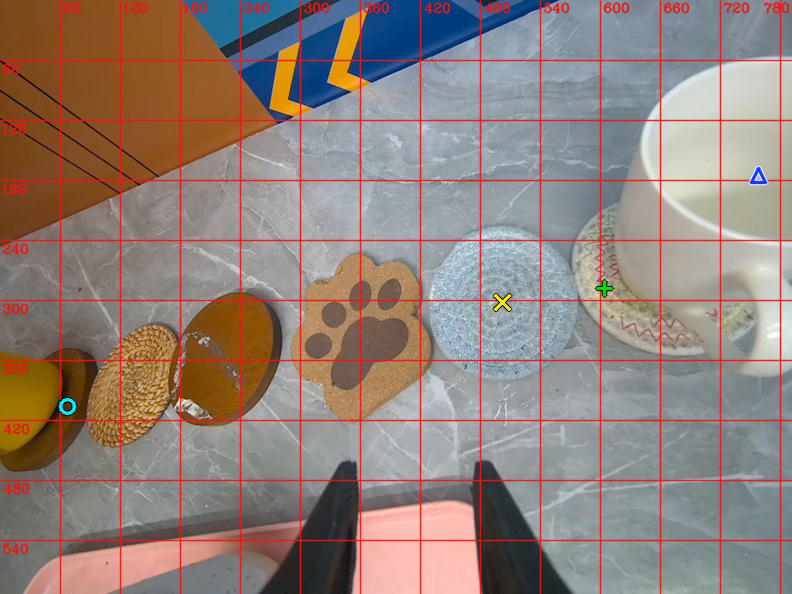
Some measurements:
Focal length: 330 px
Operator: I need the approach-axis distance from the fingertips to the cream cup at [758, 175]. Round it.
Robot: Roughly 11cm.
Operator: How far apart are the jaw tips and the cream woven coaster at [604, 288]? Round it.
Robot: Looks like 18cm.
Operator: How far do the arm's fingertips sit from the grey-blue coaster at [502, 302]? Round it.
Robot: 16cm.
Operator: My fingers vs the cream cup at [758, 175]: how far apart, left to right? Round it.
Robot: From here, 17cm right.
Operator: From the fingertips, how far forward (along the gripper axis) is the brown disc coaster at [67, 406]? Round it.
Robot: Approx. 18cm.
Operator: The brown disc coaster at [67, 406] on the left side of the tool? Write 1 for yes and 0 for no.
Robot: 1
